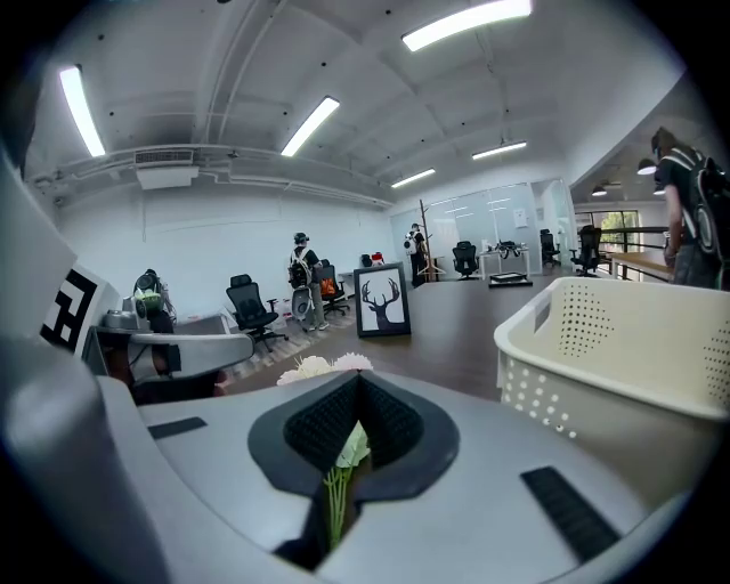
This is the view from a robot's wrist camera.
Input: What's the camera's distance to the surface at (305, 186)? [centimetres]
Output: Approx. 330.7 cm
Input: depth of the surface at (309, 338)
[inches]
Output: Approx. 96.3 in
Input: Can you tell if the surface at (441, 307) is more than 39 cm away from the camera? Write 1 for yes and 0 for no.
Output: 1
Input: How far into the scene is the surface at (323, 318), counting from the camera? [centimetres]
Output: Approx. 293.8 cm
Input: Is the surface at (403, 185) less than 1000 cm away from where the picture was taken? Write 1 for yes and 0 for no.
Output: 1
